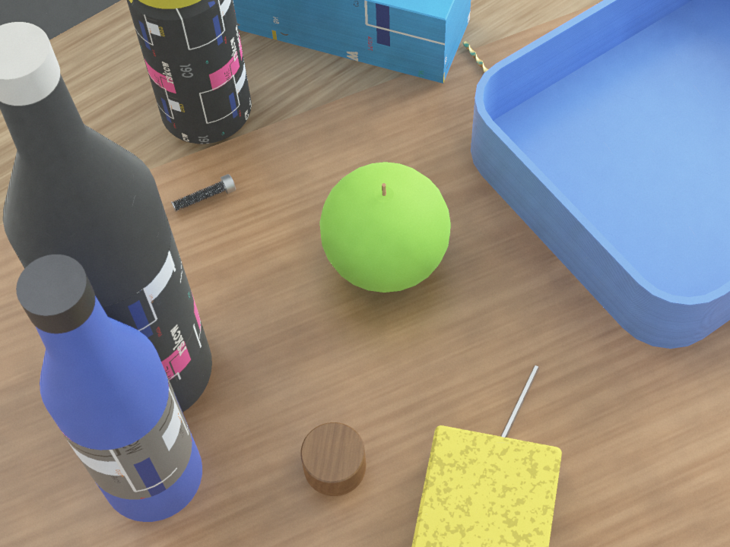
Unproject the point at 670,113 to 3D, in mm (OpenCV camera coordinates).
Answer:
(212, -111, 822)

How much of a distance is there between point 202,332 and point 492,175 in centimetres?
22.3

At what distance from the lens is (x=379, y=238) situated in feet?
2.31

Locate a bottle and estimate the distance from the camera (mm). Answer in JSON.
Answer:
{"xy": [95, 210], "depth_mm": 545}

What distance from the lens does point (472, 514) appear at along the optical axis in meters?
0.65

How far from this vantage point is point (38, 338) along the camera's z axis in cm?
75.3

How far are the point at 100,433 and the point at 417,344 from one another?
0.24 meters

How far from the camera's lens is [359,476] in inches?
27.07

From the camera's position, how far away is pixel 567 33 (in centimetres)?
79.6

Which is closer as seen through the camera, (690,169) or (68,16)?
(690,169)

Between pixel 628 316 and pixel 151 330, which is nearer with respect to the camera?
pixel 151 330

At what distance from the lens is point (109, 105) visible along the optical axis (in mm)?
844

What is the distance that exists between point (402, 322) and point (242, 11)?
0.880 ft

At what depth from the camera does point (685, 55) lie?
2.778 feet

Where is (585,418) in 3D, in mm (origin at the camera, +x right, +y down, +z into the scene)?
(133, 88, 714)

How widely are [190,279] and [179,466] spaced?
15.7 cm

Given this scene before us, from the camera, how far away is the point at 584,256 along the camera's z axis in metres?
0.74

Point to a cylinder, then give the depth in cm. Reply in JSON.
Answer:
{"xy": [333, 459], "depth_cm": 68.1}

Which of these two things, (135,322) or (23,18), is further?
(23,18)
